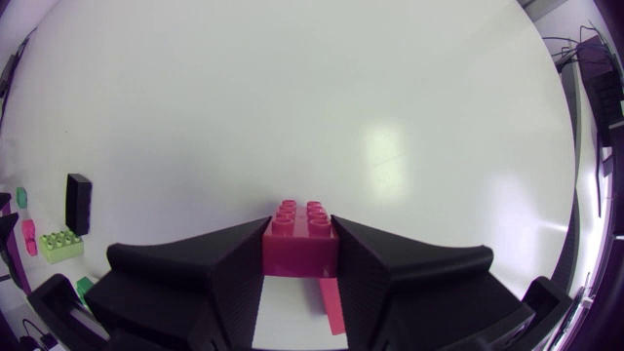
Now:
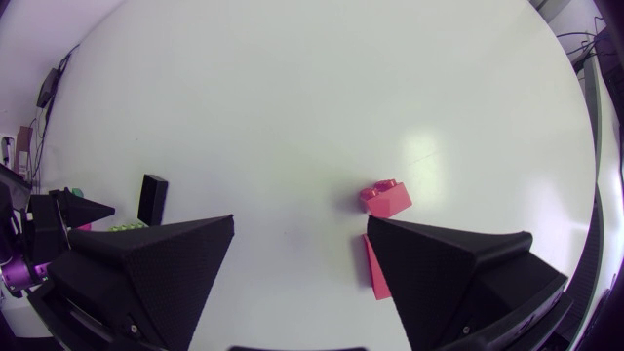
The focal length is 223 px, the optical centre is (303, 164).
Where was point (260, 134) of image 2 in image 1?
[185, 124]
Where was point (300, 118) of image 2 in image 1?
[233, 104]
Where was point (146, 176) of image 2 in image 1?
[69, 176]
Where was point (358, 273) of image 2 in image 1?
[308, 297]
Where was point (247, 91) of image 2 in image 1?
[175, 72]
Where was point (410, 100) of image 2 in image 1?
[375, 86]
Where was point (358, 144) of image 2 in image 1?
[305, 139]
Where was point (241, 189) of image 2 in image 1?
[163, 194]
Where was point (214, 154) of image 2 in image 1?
[136, 150]
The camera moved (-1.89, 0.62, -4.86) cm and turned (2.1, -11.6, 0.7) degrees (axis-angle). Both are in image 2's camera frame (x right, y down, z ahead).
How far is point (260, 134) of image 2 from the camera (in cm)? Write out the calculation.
In image 1: (185, 124)
Lens distortion: too large to triangulate
Estimated depth ≈ 23.7 cm
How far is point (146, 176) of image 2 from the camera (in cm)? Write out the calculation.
In image 1: (69, 176)
Lens distortion: too large to triangulate
Estimated depth ≈ 23.2 cm
